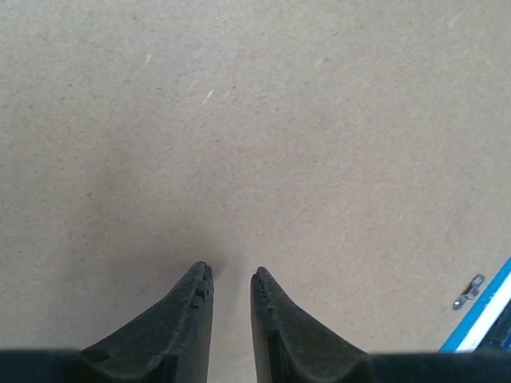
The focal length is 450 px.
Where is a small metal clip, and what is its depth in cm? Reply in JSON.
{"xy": [473, 291], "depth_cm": 23.9}
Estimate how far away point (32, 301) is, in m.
0.144
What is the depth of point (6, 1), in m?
0.113
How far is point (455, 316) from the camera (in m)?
0.241
